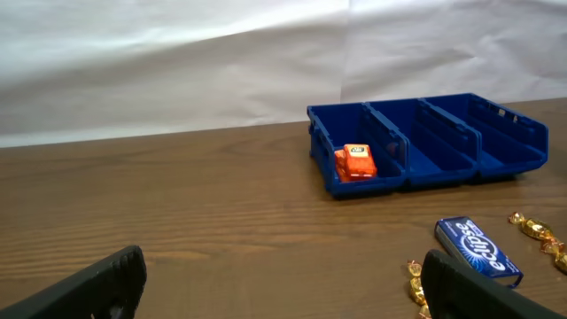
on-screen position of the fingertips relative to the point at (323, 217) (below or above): below
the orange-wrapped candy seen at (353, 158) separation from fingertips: 12.5 inches
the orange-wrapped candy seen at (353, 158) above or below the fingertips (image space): above
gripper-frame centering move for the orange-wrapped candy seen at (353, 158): right 3.3 inches and down 3.9 inches
